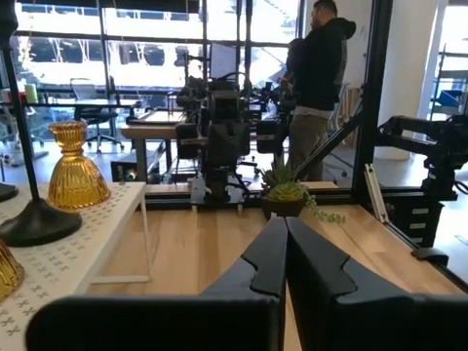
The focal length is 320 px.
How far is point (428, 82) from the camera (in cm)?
401.7
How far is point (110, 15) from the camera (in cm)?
382.2
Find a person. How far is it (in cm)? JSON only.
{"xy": [319, 58], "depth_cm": 260.1}
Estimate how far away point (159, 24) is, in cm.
386.3
